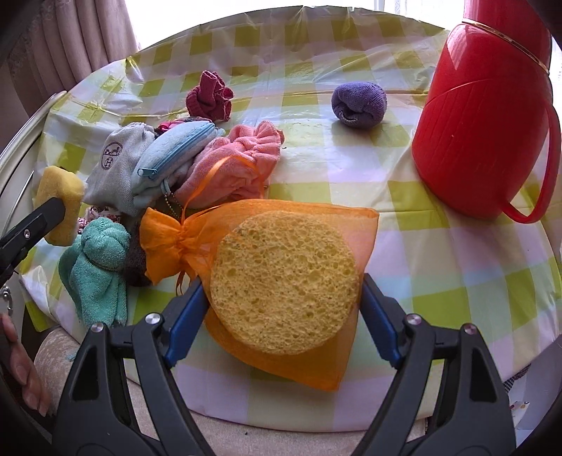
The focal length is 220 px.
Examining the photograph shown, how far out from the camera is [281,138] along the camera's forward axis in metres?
0.212

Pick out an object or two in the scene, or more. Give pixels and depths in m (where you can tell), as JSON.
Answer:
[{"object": "red jug", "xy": [481, 115]}, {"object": "yellow checked tablecloth", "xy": [439, 274], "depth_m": 0.133}, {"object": "purple rolled sock", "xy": [358, 103], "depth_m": 0.211}, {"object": "round yellow sponge", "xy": [285, 280], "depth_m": 0.096}, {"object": "orange mesh bag", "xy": [260, 224]}, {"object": "pink cloth", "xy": [232, 164], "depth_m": 0.161}]

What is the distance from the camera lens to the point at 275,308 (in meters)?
0.091

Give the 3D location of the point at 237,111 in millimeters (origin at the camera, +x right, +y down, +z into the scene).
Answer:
(-74, -169, 307)

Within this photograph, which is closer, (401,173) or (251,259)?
(251,259)

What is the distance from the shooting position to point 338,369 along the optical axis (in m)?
0.091

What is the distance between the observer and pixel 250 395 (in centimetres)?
10.4

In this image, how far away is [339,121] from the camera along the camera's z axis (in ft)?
0.839

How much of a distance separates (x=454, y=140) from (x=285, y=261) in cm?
16.0

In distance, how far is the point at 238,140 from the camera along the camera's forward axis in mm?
179

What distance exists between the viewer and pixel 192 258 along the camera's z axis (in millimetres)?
111

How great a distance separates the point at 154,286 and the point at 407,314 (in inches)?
7.23

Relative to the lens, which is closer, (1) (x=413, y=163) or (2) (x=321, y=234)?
(2) (x=321, y=234)

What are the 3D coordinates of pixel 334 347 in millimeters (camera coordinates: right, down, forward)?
(25, 65, 92)

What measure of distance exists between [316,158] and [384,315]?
176mm

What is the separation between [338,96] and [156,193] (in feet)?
0.744

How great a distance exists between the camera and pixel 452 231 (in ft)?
0.492

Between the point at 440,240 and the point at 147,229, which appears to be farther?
the point at 440,240
